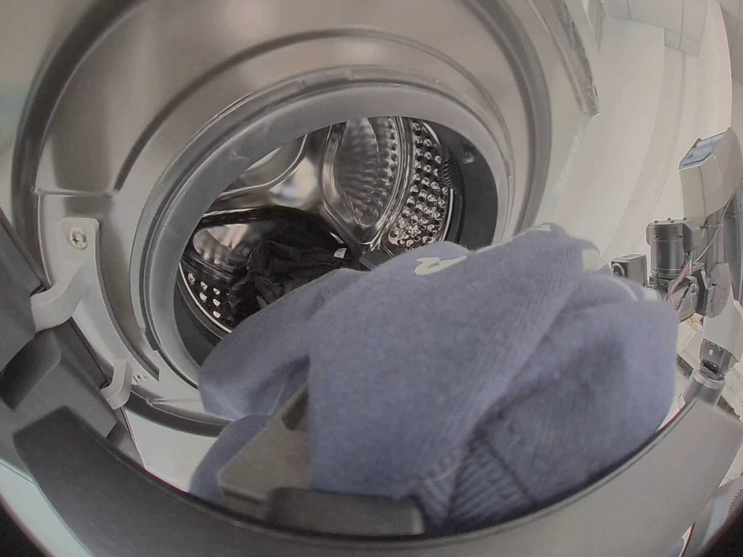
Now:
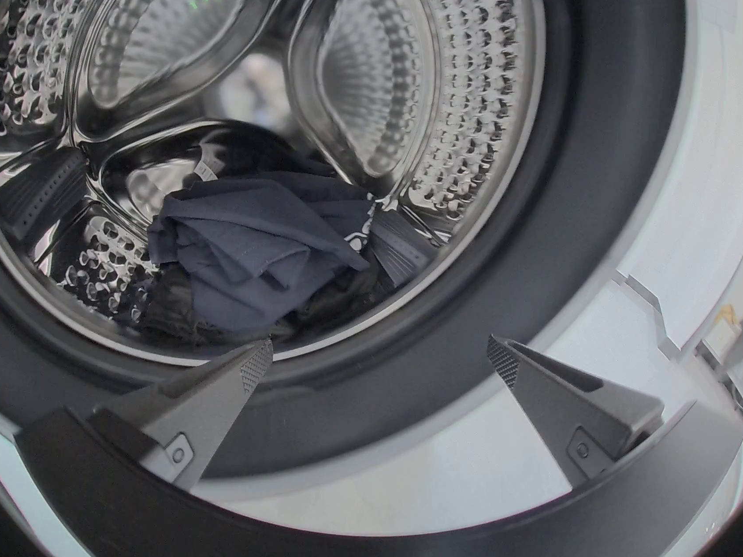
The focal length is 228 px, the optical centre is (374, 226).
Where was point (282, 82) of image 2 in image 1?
[314, 180]
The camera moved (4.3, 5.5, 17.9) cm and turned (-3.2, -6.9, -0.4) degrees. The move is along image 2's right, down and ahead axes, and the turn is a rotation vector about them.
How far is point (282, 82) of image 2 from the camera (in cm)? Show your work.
In image 1: (314, 180)
Lens distortion: too large to triangulate
Depth by eye ~ 21.4 cm
